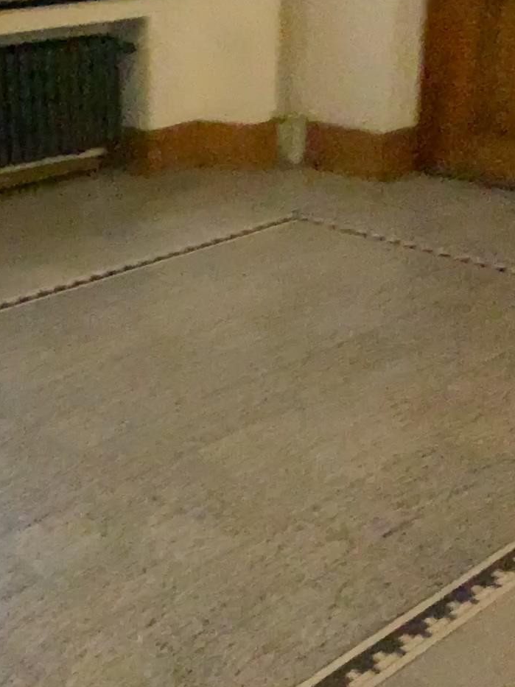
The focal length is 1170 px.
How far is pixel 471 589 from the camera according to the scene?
98.7 inches

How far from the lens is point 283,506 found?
2.82 meters

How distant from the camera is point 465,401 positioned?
3.38 meters

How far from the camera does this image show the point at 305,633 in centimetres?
236

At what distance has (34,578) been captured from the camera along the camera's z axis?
2506mm

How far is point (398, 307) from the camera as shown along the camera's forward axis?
407 centimetres

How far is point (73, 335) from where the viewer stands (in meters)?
3.78

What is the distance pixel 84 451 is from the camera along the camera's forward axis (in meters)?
3.05

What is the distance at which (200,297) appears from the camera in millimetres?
4132
